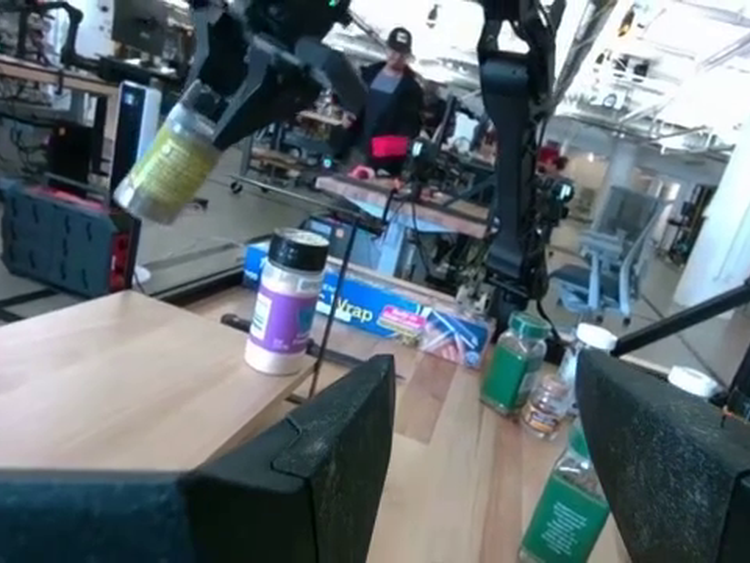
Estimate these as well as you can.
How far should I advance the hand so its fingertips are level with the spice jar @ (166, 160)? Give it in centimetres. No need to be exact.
26
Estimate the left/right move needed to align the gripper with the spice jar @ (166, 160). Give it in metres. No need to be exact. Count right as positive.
-0.20
